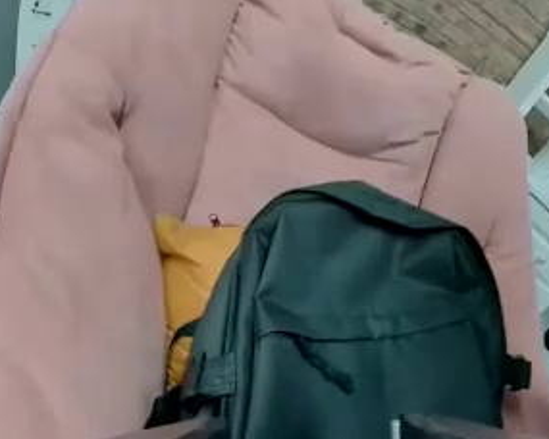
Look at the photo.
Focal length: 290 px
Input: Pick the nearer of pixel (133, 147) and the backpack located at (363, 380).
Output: the backpack located at (363, 380)
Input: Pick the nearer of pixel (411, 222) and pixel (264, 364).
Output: pixel (264, 364)
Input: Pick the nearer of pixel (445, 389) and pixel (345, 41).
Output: pixel (445, 389)
